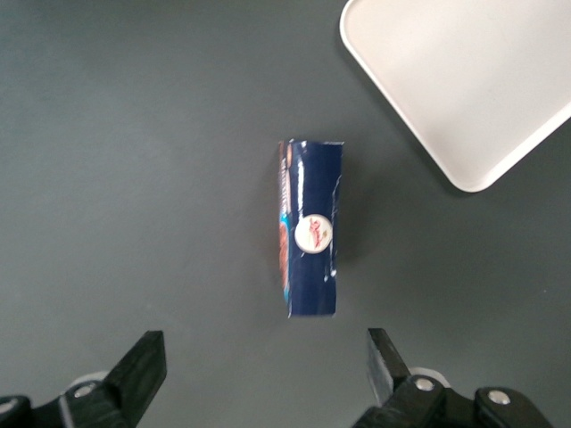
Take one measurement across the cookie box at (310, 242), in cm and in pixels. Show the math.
Actual size ≈ 14.5 cm
Edge pixels: (310, 141), (310, 315)
Apparent size = 315 - 141 = 174 px
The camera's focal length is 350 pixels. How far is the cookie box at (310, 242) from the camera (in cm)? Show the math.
Distance from the camera = focal length * actual size / apparent size = 350 * 14.5 / 174 = 29.2 cm
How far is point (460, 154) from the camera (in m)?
0.392
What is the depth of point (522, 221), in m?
0.414
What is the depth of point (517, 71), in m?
0.377
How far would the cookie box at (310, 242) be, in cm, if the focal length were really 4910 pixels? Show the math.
Distance from the camera = focal length * actual size / apparent size = 4910 * 14.5 / 174 = 409.2 cm
